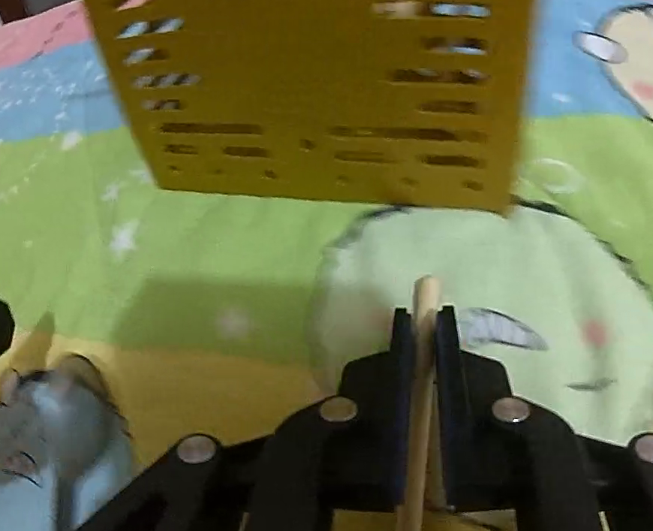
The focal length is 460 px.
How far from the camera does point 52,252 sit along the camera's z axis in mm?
189

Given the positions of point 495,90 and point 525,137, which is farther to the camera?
point 525,137

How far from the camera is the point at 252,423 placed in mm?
131

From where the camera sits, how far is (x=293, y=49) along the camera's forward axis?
4.95 inches

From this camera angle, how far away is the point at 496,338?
0.13m

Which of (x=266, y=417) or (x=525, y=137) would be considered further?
(x=525, y=137)

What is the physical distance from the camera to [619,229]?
0.14 metres

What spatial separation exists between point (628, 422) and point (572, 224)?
0.239ft

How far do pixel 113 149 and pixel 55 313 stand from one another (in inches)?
3.60

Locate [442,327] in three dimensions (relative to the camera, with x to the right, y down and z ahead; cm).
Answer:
(2.8, 1.6, 11.2)

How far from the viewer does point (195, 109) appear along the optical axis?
0.15 m

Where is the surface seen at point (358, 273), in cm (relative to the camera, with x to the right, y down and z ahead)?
(1.0, 0.3, 15.2)

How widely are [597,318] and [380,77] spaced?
10.0cm

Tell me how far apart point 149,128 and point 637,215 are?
190 mm

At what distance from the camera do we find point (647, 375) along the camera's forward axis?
0.368 feet

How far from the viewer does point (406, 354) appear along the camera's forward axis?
0.345ft

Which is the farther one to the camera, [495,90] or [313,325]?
[313,325]
